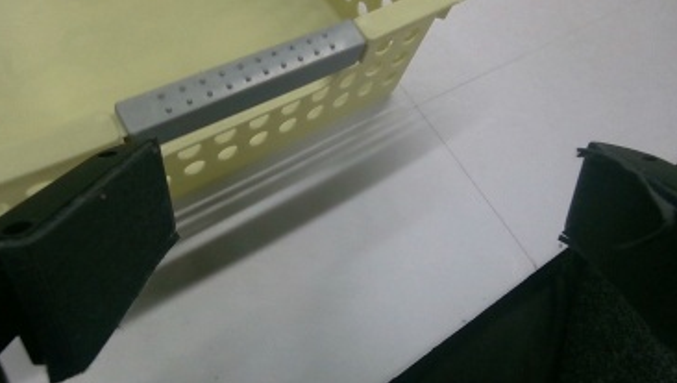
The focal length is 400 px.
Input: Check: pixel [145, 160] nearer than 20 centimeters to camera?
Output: yes
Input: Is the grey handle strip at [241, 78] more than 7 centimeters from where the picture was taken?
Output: yes
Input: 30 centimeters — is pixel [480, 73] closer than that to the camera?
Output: yes
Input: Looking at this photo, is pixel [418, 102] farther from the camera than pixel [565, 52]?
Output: no
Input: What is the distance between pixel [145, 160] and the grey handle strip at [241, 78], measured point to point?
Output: 4.7 centimeters
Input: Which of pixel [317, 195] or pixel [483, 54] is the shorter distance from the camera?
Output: pixel [317, 195]
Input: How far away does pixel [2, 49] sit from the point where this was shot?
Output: 19.5 centimeters
